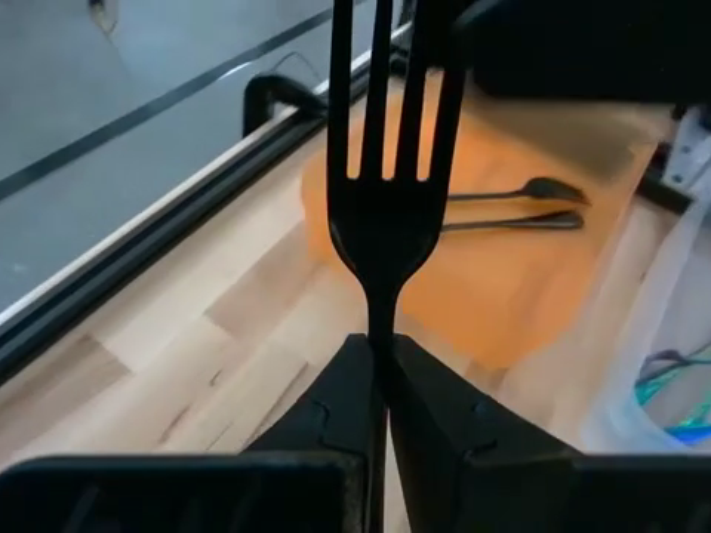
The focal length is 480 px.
Camera-to-surface at (3,385) range (cm)? Use a full sentence. In this image, the depth of the surface at (3,385) is roughly 25.9cm.
Need to know the nearer one: the surface at (408,443) or the surface at (12,162). Use a full sentence. Looking at the surface at (408,443) and the surface at (12,162), the camera sits closer to the surface at (408,443).
Estimate depth: the surface at (194,329). In cm, please. Tell me briefly. From the lens, the surface at (194,329) is about 29.9cm away.
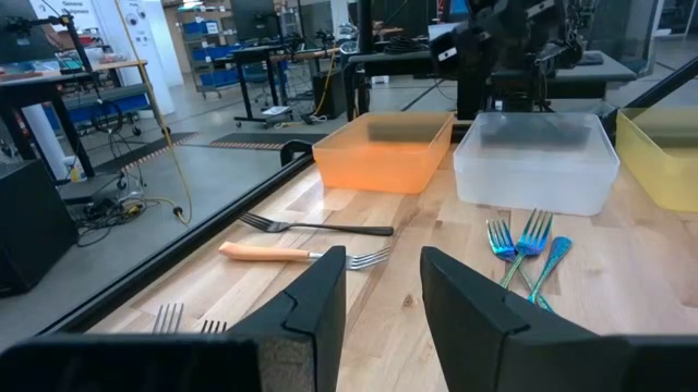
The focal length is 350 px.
Camera-to-surface at (251,147) range (cm)? Use a full sentence. In this image, the depth of the surface at (251,147) is roughly 396.2cm.
Need to know the nearer one: the surface at (530,120) or the surface at (75,60). Use a full sentence. Looking at the surface at (530,120) and the surface at (75,60), the camera sits closer to the surface at (530,120).
Estimate depth: the surface at (229,322). In cm, please. Tell me briefly. From the lens, the surface at (229,322) is about 32.2cm away.
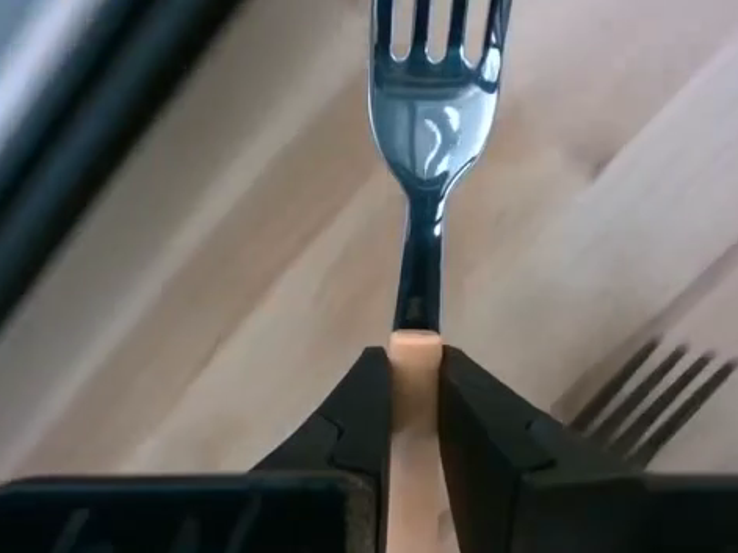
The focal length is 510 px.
Camera-to-surface at (154,221) range (cm)? Use a full sentence. In this image, the depth of the surface at (154,221) is roughly 13.9cm.
Need to know the nearer one: the surface at (18,38) or the surface at (85,484). Use a full sentence. Looking at the surface at (18,38) and the surface at (85,484), the camera sits closer to the surface at (85,484).
Estimate depth: the surface at (585,422). In cm, please. Tell me briefly. From the lens, the surface at (585,422) is about 14.0cm away.
